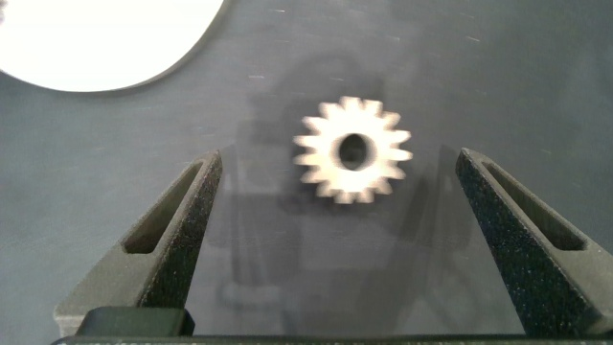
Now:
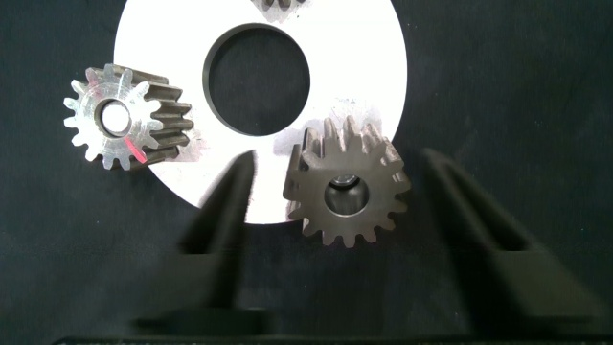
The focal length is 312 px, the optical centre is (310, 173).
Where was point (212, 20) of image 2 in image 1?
out of view
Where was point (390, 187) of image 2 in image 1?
moved
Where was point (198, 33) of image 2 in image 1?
out of view
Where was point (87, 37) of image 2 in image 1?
out of view
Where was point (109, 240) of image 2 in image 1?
out of view
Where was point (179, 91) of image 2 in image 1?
out of view
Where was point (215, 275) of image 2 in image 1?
on the gripper
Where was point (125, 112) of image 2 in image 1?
out of view
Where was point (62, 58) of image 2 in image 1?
out of view
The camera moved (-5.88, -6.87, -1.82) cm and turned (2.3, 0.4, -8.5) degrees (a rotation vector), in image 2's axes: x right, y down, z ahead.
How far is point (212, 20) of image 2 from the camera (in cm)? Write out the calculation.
Match in image 1: out of view, so can't triangulate
Depth by eye ≈ 13.8 cm
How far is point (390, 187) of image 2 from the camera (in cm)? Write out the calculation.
Match in image 1: it moved, so can't triangulate
Depth by eye ≈ 10.1 cm
